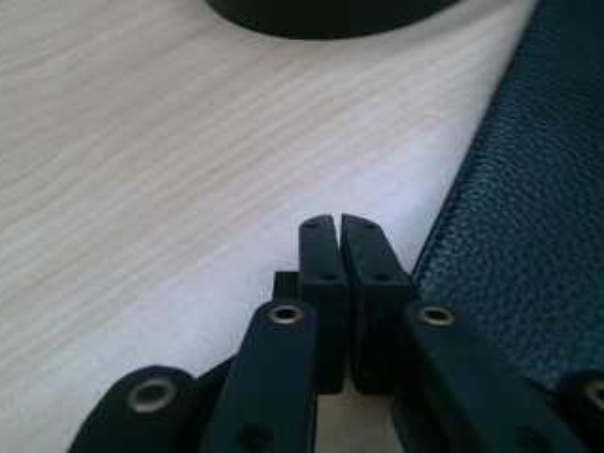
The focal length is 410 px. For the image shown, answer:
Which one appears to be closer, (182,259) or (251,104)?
(182,259)

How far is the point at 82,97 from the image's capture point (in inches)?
6.74

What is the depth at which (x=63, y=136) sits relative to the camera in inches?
6.30

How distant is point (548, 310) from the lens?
0.087 m

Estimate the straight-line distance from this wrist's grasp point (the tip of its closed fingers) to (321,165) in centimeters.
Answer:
3.9

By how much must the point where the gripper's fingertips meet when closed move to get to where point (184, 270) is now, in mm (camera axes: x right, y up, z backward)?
(-44, -6, -11)

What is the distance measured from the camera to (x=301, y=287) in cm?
7.7

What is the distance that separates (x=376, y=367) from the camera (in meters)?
0.080

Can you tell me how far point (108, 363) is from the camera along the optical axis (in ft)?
0.368

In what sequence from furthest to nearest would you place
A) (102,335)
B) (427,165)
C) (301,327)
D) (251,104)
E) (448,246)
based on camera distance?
(251,104)
(427,165)
(102,335)
(448,246)
(301,327)

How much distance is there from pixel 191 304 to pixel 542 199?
97 mm

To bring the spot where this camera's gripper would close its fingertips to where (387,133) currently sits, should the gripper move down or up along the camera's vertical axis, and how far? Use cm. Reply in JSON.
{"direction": "up", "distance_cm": 4.1}

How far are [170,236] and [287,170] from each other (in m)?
0.045

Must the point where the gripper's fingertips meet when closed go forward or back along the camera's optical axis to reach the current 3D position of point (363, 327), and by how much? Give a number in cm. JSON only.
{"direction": "back", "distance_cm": 3.6}

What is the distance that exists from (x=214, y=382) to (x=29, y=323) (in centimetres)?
8.6

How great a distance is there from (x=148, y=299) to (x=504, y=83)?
0.465ft

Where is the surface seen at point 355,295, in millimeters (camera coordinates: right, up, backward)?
(10, -13, -79)

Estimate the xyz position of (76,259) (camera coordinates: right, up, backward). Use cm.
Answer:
(-7.3, -1.1, -13.0)

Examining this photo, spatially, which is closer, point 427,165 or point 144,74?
point 427,165

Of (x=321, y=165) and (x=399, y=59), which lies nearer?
(x=321, y=165)

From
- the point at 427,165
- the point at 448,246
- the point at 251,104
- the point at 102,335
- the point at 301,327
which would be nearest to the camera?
the point at 301,327

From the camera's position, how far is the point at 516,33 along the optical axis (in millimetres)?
167

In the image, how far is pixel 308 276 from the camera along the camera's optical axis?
7.8 centimetres

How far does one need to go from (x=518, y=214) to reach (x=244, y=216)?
0.258 feet

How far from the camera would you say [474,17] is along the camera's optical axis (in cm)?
17.3

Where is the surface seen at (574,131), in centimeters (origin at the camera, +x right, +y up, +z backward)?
(8.5, 3.0, -12.8)
